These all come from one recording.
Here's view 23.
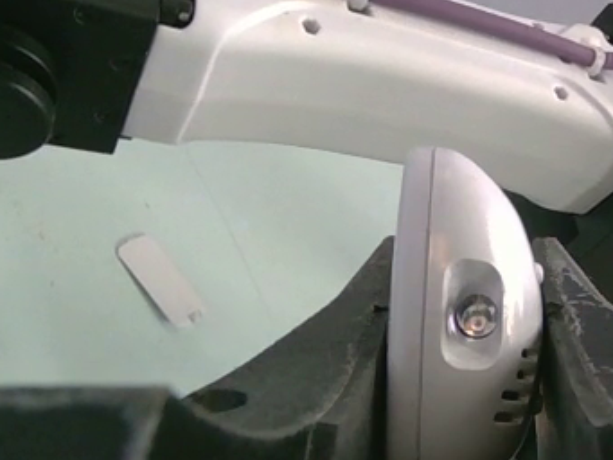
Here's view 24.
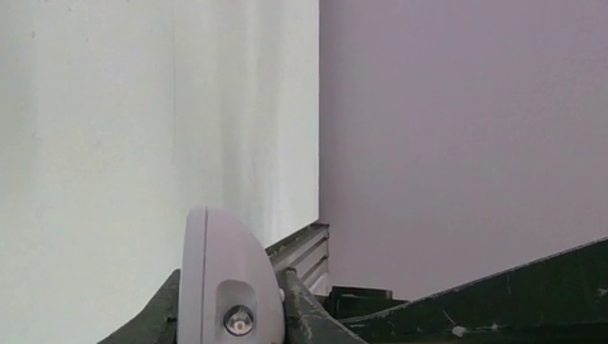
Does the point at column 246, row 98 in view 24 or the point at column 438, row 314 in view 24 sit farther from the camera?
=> point at column 246, row 98 in view 24
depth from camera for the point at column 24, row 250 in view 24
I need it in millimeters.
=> 231
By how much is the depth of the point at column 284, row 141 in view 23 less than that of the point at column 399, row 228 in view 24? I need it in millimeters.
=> 549
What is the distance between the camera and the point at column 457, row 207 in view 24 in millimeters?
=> 783
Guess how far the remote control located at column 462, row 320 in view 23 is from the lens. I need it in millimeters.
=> 90
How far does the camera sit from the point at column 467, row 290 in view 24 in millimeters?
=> 165
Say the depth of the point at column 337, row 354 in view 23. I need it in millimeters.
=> 94
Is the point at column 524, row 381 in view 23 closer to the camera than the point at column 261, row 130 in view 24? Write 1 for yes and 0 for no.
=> 1
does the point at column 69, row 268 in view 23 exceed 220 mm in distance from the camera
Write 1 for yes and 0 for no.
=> 1
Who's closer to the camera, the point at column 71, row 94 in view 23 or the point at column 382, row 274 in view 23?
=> point at column 382, row 274 in view 23
